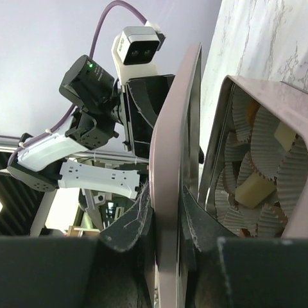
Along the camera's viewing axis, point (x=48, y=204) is 419.3 cm out.
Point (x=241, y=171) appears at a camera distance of 23.2 cm.
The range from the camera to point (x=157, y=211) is 10.2 cm.
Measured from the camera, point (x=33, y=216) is 414.0 cm away.
